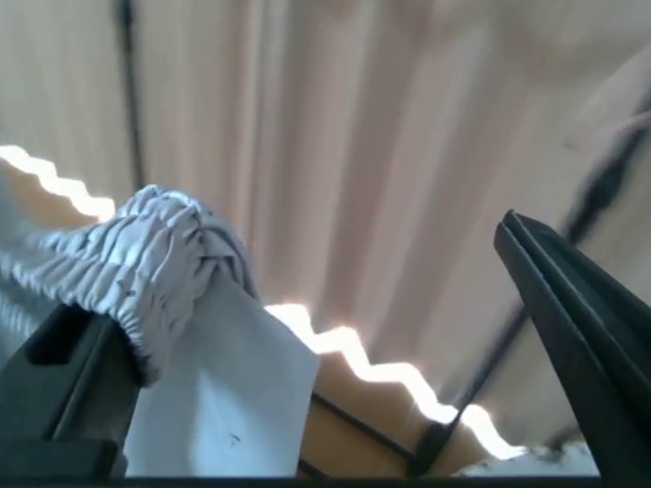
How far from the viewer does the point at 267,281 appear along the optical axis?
3.994 feet

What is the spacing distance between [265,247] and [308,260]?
0.130 m

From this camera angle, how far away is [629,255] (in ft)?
2.398

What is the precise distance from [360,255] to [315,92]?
0.381 m

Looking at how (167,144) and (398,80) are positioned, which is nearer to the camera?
(398,80)

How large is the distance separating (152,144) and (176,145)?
10.7 cm

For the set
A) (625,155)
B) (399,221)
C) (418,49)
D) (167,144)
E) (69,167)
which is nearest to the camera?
(625,155)

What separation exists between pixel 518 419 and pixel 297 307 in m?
0.605

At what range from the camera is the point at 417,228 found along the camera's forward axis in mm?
892

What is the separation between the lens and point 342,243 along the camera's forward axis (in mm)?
1032

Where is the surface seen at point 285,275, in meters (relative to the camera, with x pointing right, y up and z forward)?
(-0.106, -0.084, 1.152)

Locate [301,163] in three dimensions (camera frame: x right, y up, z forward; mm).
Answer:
(-52, 176, 957)

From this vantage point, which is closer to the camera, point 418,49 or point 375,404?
point 418,49

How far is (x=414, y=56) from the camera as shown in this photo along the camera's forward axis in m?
0.736

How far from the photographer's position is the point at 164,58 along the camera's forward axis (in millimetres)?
957

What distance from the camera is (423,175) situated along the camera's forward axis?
811mm

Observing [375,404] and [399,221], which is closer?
[399,221]

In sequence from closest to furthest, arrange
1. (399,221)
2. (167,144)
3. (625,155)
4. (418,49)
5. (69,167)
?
(625,155) < (418,49) < (399,221) < (167,144) < (69,167)

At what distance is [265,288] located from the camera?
1.240 meters

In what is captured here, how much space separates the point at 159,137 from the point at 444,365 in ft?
2.999

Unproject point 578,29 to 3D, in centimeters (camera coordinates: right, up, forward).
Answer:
(34.9, 29.7, 61.2)

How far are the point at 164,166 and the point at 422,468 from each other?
38.84 inches

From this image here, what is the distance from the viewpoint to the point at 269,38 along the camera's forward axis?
0.811 meters
